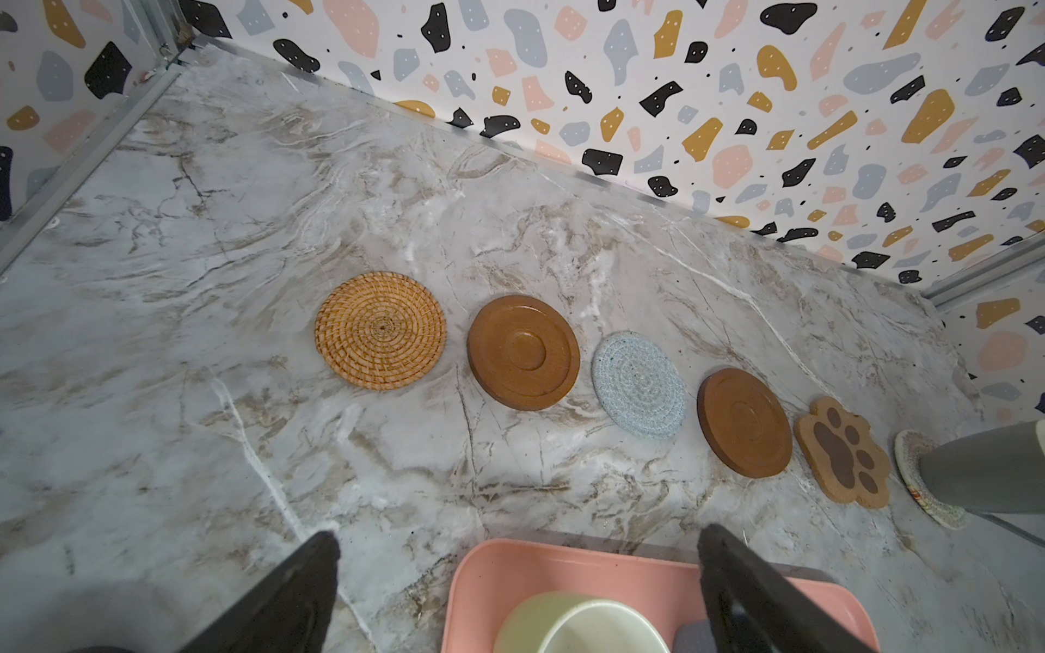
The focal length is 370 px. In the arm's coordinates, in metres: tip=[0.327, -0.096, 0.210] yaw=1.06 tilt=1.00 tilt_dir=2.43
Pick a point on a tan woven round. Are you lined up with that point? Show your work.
Tan woven round: pixel (379, 320)
Where the gripper would land, going straight down: (430, 561)
Error right in the picture ≈ -0.062 m
Error up in the picture ≈ 0.173 m
Picture right, in the arm's axes = (cos(yaw), sin(yaw)) = (cos(1.06), sin(1.06)) = (0.489, 0.872)
Picture up, in the arm's axes = (-sin(yaw), cos(yaw)) = (-0.872, 0.489)
Move = error right * picture right + error up * picture up = -0.062 * (0.489, 0.872) + 0.173 * (-0.872, 0.489) = (-0.181, 0.031) m
New position = tip + move = (0.327, -0.096) + (-0.181, 0.031) = (0.146, -0.065) m
Length of the move = sqrt((-0.181)^2 + 0.031^2) = 0.184 m
Lined up (within 0.02 m)? 0.184 >= 0.02, so no
